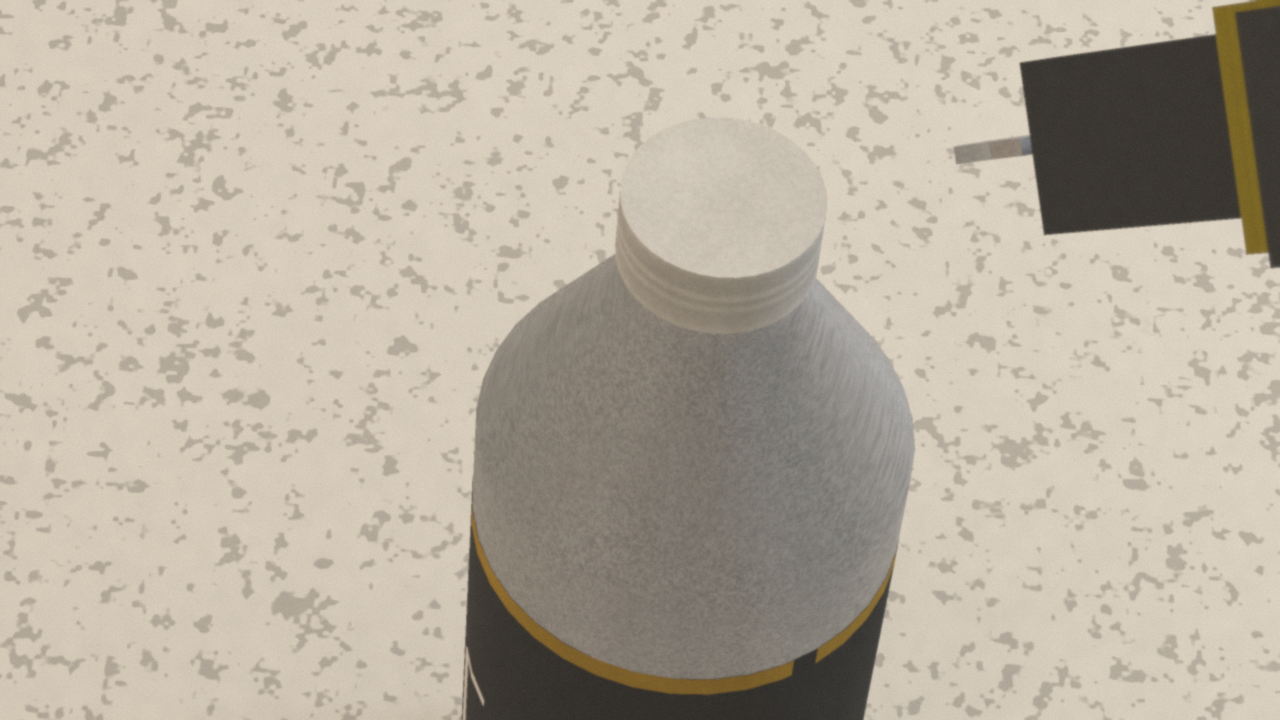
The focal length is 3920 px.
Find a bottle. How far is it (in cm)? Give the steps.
Position in the image: (688, 462)
Endpoints: (476, 413), (913, 433)
Size in pixels = √((913 - 476)² + (433 - 413)²) = 437 px
Real size ≈ 6.8 cm
Distance from the camera = focal length · real size / size in pixels = 3920 · 6.8 / 437 = 61.0 cm
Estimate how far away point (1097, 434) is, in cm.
77.6
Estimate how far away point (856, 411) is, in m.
0.59
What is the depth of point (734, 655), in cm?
59.9
